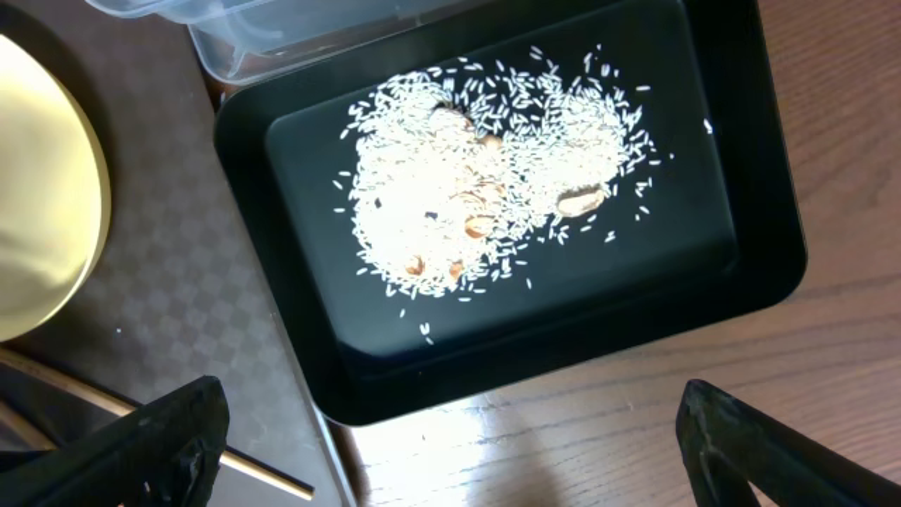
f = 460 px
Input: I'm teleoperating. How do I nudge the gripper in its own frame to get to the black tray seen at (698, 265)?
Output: right 15.1 centimeters, down 5.0 centimeters, forward 17.5 centimeters
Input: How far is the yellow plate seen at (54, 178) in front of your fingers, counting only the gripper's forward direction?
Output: roughly 18.6 centimeters
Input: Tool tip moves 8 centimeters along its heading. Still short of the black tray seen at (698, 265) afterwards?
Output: yes
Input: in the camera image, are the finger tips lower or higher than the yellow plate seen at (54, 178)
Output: lower
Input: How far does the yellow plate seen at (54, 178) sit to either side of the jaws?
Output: left 23.1 centimeters
